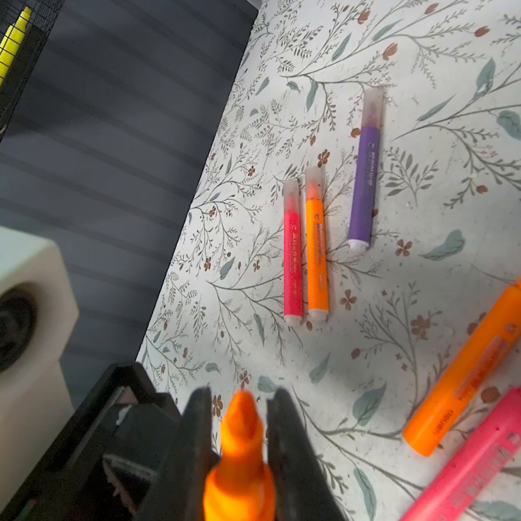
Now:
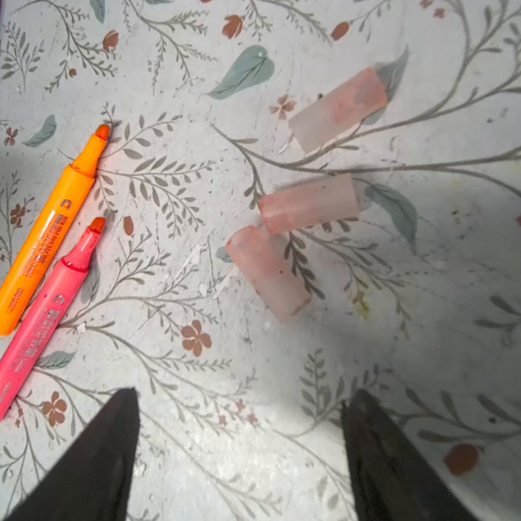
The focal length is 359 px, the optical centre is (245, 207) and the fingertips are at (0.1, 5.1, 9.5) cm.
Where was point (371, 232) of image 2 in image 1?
out of view
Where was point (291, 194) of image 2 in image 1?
out of view
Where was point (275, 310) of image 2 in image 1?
out of view
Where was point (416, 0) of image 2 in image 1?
out of view
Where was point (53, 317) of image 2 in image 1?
[503, 458]
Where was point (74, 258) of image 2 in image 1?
out of view
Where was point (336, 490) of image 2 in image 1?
out of view
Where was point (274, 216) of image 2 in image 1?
out of view
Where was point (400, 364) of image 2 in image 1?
out of view
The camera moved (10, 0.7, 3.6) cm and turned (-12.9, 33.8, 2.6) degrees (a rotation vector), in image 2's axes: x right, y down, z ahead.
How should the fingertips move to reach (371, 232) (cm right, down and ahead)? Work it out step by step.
In image 1: out of view, so can't triangulate
Depth by eye ~ 13.5 cm
Right of the camera = (x - centre x) * depth / focal length = (371 - 245) * 13.5 / 359 = 4.7 cm
Down from the camera = (y - centre y) * depth / focal length = (232 - 207) * 13.5 / 359 = 0.9 cm
Offset = (right, down, depth) - fingertips = (4.7, 0.9, 13.5) - (0.1, 5.1, 9.5) = (4.6, -4.2, 4.0) cm
Between the fingers? no
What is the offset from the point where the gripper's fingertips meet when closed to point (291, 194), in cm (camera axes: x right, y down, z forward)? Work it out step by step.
In image 1: out of view, so can't triangulate
Depth by eye ~ 14.1 cm
Right of the camera = (x - centre x) * depth / focal length = (291 - 245) * 14.1 / 359 = 1.8 cm
Down from the camera = (y - centre y) * depth / focal length = (194 - 207) * 14.1 / 359 = -0.5 cm
Offset = (right, down, depth) - fingertips = (1.8, -0.5, 14.1) - (0.1, 5.1, 9.5) = (1.7, -5.6, 4.6) cm
Between the fingers? no
